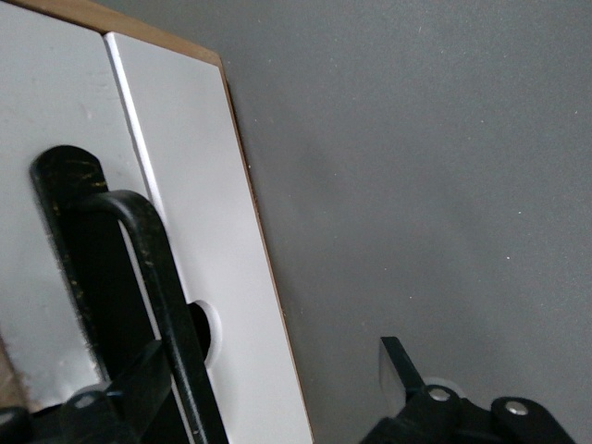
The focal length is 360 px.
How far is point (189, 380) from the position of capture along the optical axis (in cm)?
14.1

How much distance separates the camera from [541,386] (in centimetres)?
25.9

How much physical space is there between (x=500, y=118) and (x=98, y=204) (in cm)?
23.4

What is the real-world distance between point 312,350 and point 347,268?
8.3 centimetres

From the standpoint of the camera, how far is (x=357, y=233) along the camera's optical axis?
27.5cm

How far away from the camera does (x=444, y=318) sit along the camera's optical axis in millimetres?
269

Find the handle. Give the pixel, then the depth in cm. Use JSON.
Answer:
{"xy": [157, 277], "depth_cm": 13.4}

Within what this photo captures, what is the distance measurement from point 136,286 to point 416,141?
19.7 centimetres

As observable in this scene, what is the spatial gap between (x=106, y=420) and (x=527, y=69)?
0.271 meters

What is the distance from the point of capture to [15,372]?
114 mm

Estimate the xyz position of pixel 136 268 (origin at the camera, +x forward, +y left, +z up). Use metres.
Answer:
(0.161, 0.073, -0.019)

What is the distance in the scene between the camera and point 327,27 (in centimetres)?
24.7

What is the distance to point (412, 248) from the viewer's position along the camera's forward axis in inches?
10.42

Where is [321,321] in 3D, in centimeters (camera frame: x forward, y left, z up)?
(30.2, -1.9, -8.0)

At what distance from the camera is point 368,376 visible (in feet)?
0.986

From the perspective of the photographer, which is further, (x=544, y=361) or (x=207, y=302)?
(x=544, y=361)

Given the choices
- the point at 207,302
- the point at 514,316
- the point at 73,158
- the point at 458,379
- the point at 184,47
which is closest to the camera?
the point at 73,158
